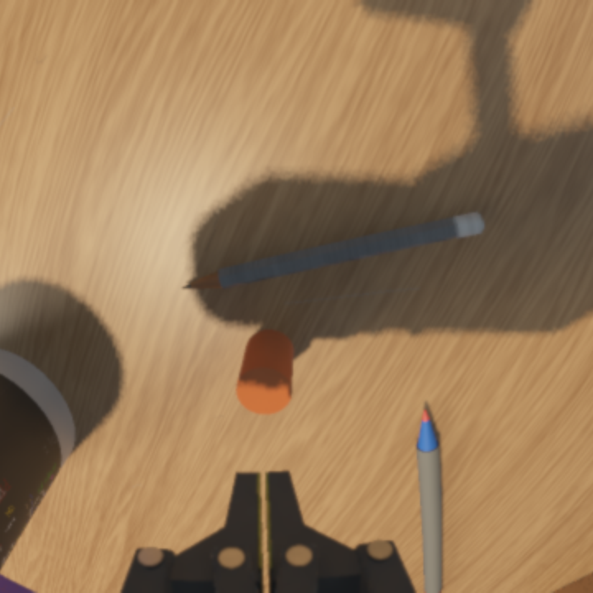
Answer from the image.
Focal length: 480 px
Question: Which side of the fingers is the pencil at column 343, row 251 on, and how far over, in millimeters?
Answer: Right: 26 mm.

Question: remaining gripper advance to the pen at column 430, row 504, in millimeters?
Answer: 50 mm.

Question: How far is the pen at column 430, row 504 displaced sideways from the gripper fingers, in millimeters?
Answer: Right: 72 mm.

